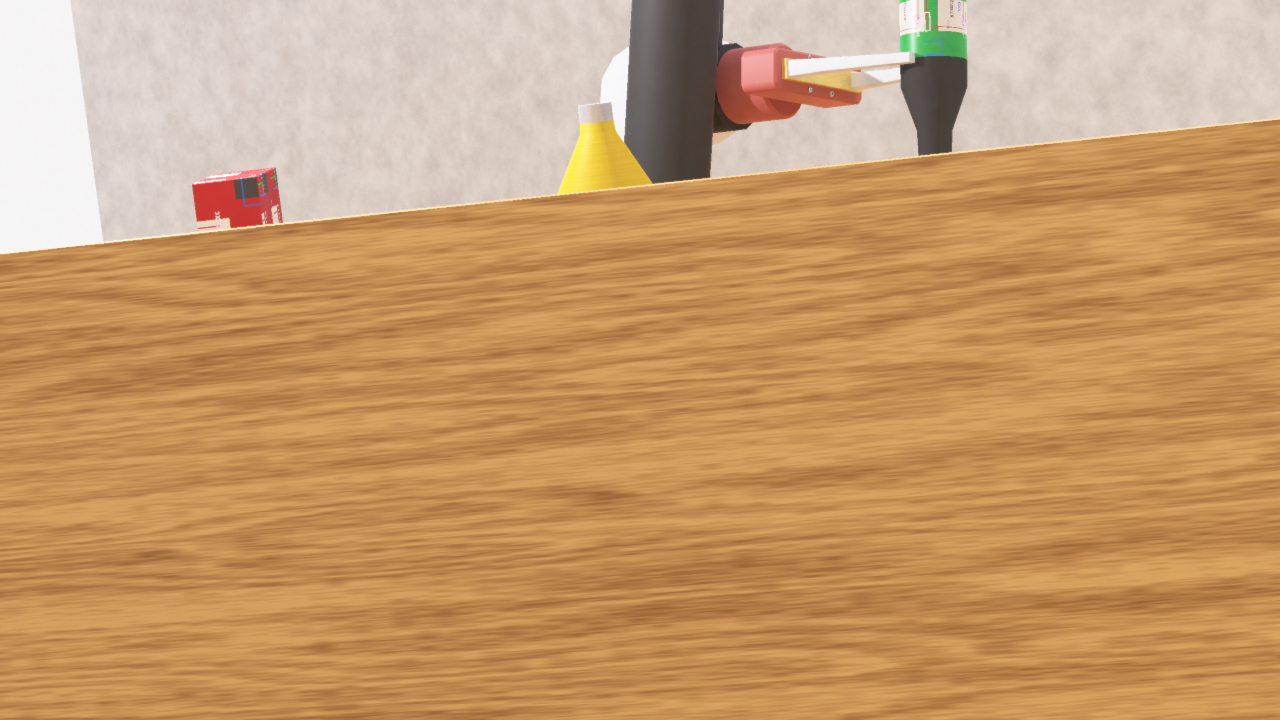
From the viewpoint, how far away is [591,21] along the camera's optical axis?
21.765ft

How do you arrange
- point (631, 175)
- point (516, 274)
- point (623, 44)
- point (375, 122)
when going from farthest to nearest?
point (375, 122)
point (623, 44)
point (631, 175)
point (516, 274)

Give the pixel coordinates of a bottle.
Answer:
[934,68]

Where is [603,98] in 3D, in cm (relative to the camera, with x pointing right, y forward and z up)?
(-3.4, 287.2, 24.7)

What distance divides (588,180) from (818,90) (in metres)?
0.265

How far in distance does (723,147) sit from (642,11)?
3642 millimetres

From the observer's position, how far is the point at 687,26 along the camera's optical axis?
9.121 ft

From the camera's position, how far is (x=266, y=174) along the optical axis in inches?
107.86

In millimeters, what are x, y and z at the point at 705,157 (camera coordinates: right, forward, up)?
(61, 2821, 188)

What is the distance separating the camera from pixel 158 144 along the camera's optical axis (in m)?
7.759

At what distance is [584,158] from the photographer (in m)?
2.670

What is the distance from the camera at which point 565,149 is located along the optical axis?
6.752 meters

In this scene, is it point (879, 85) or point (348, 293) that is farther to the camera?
point (879, 85)

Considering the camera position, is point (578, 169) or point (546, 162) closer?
point (578, 169)

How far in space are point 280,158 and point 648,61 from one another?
15.525 ft

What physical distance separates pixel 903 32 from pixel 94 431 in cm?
90.6

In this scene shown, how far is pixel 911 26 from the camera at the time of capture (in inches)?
106.34

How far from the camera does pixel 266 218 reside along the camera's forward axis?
2690 mm
